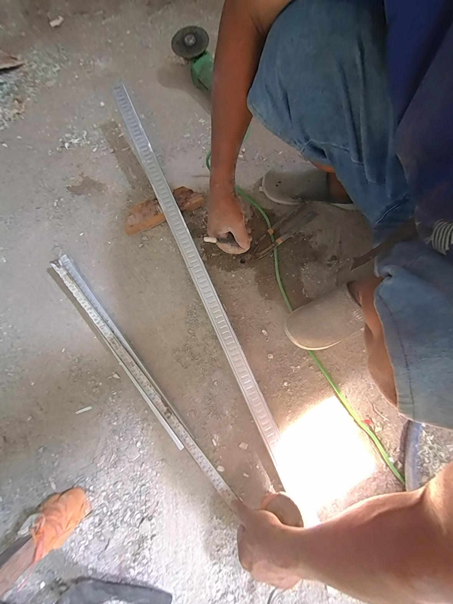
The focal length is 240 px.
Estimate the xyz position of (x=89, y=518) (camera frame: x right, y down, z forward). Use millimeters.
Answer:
(-252, 398, 440)

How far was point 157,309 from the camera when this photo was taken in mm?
541

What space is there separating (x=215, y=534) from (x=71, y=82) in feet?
3.94

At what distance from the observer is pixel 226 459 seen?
18.72 inches

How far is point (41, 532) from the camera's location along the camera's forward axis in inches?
13.99

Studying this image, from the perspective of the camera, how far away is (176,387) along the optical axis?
1.646ft

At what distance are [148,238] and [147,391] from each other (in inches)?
13.81

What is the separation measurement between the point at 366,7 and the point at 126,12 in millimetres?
973

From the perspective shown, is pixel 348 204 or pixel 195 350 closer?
pixel 195 350

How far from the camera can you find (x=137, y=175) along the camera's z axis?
2.053 feet

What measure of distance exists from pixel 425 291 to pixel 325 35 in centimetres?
25.8

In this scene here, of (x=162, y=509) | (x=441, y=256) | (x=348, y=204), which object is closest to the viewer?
(x=441, y=256)

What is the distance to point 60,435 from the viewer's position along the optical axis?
477 mm

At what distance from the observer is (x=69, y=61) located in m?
0.73

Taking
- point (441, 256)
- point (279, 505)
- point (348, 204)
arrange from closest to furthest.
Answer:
point (441, 256) → point (279, 505) → point (348, 204)

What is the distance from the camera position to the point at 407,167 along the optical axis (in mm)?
264

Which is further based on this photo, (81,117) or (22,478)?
(81,117)

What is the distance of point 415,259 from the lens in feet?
0.75

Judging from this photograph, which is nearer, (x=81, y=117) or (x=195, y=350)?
(x=195, y=350)

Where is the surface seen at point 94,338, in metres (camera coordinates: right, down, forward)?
(-0.290, 0.080, 0.526)

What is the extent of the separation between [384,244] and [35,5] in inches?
52.07

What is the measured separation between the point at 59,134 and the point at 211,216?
1.914 feet

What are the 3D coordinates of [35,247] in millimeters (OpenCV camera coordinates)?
(-468, -133, 585)
